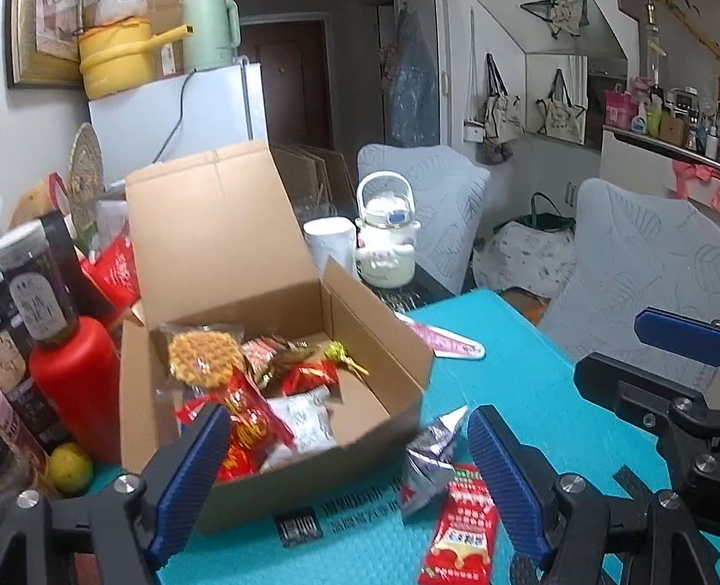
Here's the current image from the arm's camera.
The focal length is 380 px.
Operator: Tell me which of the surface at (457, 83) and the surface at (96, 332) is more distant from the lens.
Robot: The surface at (457, 83) is deeper.
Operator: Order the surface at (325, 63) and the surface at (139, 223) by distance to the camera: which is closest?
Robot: The surface at (139, 223) sits closer.
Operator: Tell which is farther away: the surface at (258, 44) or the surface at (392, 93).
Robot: The surface at (258, 44) is the farther one.
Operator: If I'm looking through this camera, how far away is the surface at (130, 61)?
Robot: Looks like 71 cm.
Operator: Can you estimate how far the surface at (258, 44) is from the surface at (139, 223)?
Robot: That's roughly 368 cm.
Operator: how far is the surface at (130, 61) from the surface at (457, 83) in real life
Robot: They're about 163 cm apart.
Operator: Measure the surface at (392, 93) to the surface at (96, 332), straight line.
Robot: Straight line: 221 cm.
